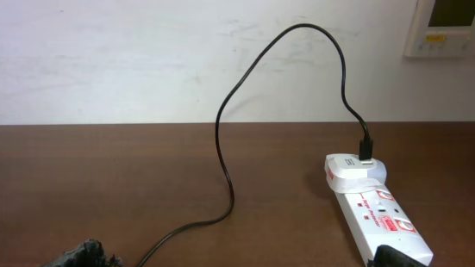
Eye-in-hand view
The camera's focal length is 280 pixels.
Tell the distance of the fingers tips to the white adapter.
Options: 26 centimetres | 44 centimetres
26 centimetres
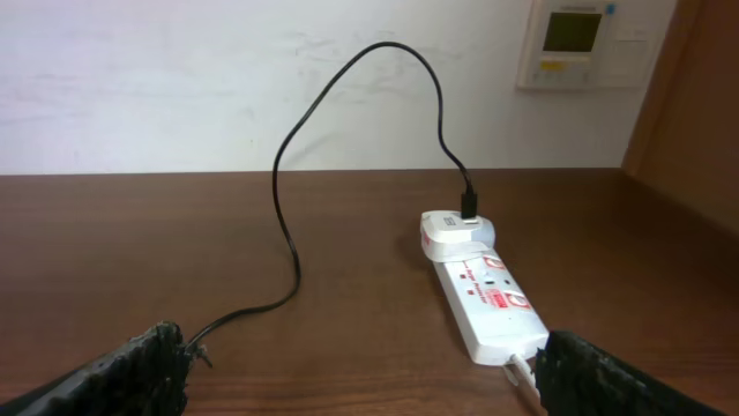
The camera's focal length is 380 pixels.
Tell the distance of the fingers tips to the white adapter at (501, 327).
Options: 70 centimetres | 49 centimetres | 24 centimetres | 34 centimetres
24 centimetres
